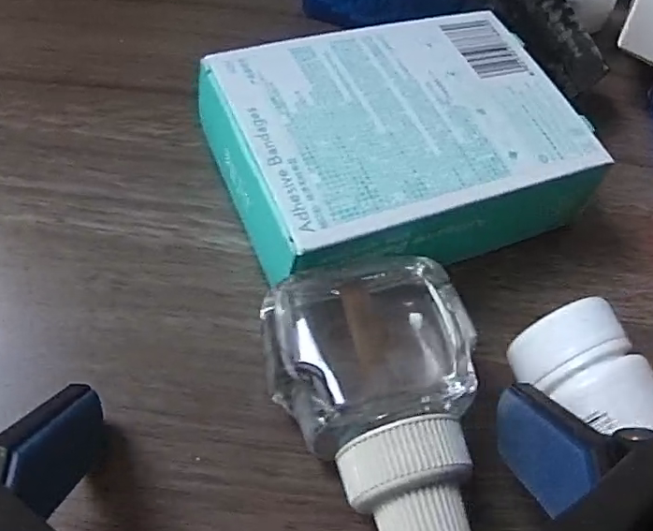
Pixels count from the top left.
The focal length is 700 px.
Q: How far does the surface at (x=227, y=146) lie from the point of view of this shot? A rough figure will do.
A: 180 millimetres.
Q: i need the depth for the surface at (x=397, y=376)
A rough figure will do.
A: 139 millimetres.
Q: Would you say the surface at (x=151, y=510) sits under 200 millimetres away from the camera? Answer yes or no.
A: Yes.
Q: Distance of the surface at (x=573, y=77) from the lens? A rough figure will do.
A: 219 millimetres.
